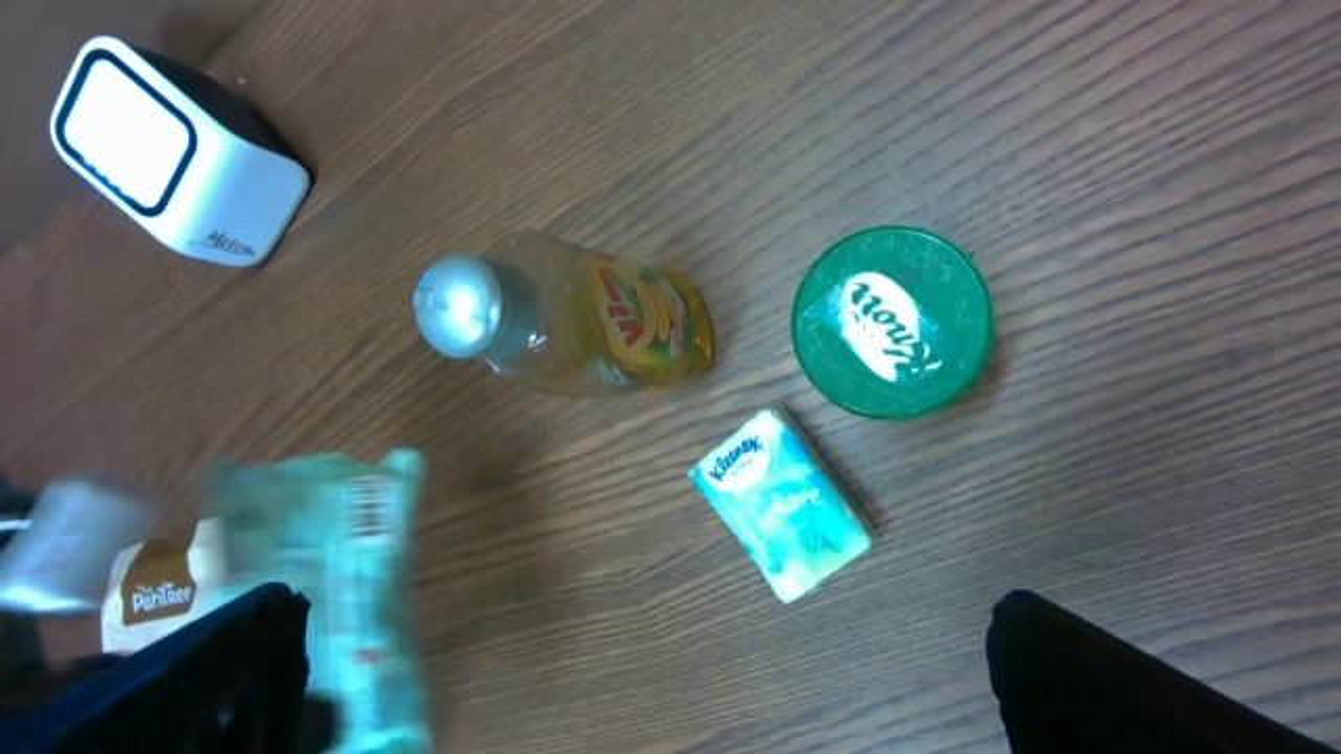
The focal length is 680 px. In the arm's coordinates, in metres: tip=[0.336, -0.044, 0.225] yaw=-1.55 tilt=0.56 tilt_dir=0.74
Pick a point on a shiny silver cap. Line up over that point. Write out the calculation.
Shiny silver cap: at (457, 294)
Going straight down, the gripper lands at: (864, 445)
Error right in the picture: about -0.095 m
Error up in the picture: about 0.057 m
Picture right, in the arm's axes = (cos(yaw), sin(yaw)) = (cos(-1.55), sin(-1.55)) = (0.021, -1.000)
Picture up, in the arm's axes = (-sin(yaw), cos(yaw)) = (1.000, 0.021)
Move = error right * picture right + error up * picture up = -0.095 * (0.021, -1.000) + 0.057 * (1.000, 0.021) = (0.055, 0.096) m
Goal = tip + move = (0.336, -0.044) + (0.055, 0.096) = (0.391, 0.052) m
Distance to move = sqrt(0.055^2 + 0.096^2) = 0.111 m
Lined up before the move (within 0.02 m)? 0.111 >= 0.02, so no
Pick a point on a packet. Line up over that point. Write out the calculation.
Packet: at (788, 514)
Going straight down, the gripper lands at: (864, 445)
Error right in the picture: about -0.028 m
Error up in the picture: about -0.028 m
Picture right, in the arm's axes = (cos(yaw), sin(yaw)) = (cos(-1.55), sin(-1.55)) = (0.021, -1.000)
Picture up, in the arm's axes = (-sin(yaw), cos(yaw)) = (1.000, 0.021)
Move = error right * picture right + error up * picture up = -0.028 * (0.021, -1.000) + (-0.028) * (1.000, 0.021) = (-0.029, 0.027) m
Goal = tip + move = (0.336, -0.044) + (-0.029, 0.027) = (0.307, -0.017) m
Distance to move = sqrt((-0.029)^2 + 0.027^2) = 0.040 m
Lined up before the move (within 0.02 m)? 0.040 >= 0.02, so no
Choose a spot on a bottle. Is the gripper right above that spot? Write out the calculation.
Bottle: at (583, 323)
Going straight down, the gripper lands at: (864, 445)
Error right in the picture: about -0.078 m
Error up in the picture: about 0.051 m
Picture right, in the arm's axes = (cos(yaw), sin(yaw)) = (cos(-1.55), sin(-1.55)) = (0.021, -1.000)
Picture up, in the arm's axes = (-sin(yaw), cos(yaw)) = (1.000, 0.021)
Move = error right * picture right + error up * picture up = -0.078 * (0.021, -1.000) + 0.051 * (1.000, 0.021) = (0.049, 0.079) m
Goal = tip + move = (0.336, -0.044) + (0.049, 0.079) = (0.385, 0.035) m
Distance to move = sqrt(0.049^2 + 0.079^2) = 0.093 m
Lined up (within 0.02 m)? 0.093 >= 0.02, so no
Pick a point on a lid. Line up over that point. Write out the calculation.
Lid: at (891, 311)
Going straight down, the gripper lands at: (864, 445)
Error right in the picture: about 0.019 m
Error up in the picture: about 0.055 m
Picture right, in the arm's axes = (cos(yaw), sin(yaw)) = (cos(-1.55), sin(-1.55)) = (0.021, -1.000)
Picture up, in the arm's axes = (-sin(yaw), cos(yaw)) = (1.000, 0.021)
Move = error right * picture right + error up * picture up = 0.019 * (0.021, -1.000) + 0.055 * (1.000, 0.021) = (0.055, -0.018) m
Goal = tip + move = (0.336, -0.044) + (0.055, -0.018) = (0.391, -0.062) m
Distance to move = sqrt(0.055^2 + (-0.018)^2) = 0.058 m
Lined up before the move (within 0.02 m)? 0.058 >= 0.02, so no
